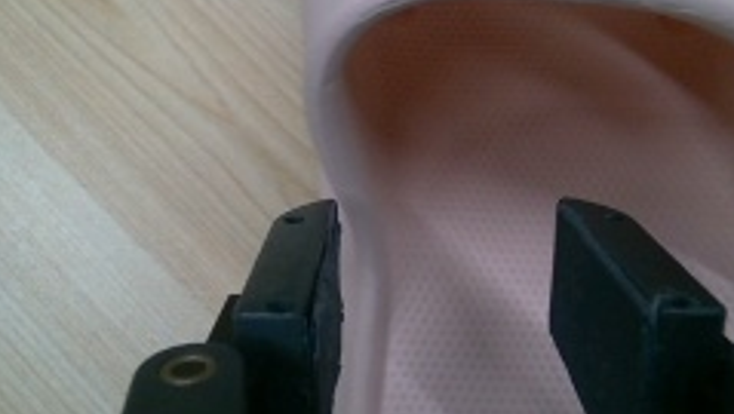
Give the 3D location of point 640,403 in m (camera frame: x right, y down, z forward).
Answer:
(0.030, 0.022, 0.072)

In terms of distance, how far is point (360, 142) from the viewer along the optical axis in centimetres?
10.7

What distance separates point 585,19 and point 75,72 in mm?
131

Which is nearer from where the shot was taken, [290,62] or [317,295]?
[317,295]

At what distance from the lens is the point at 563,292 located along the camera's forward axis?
0.311ft

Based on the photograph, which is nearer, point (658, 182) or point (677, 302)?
point (677, 302)

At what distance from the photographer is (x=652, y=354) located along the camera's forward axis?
7.0cm

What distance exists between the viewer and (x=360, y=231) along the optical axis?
10.6 cm

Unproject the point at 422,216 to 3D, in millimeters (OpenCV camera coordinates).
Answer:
(12, 2, 137)

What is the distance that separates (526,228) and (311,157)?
0.193 ft

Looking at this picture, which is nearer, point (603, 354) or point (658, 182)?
point (603, 354)

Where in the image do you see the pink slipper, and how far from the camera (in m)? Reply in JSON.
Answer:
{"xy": [572, 69], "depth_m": 0.147}

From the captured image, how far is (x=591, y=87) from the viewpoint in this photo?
145 mm

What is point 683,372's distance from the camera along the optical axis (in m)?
0.070

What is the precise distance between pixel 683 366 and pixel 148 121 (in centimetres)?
14.3

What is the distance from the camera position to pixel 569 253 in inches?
3.59

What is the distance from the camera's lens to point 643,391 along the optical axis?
0.071 metres

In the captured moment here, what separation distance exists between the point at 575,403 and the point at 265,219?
8.6 cm
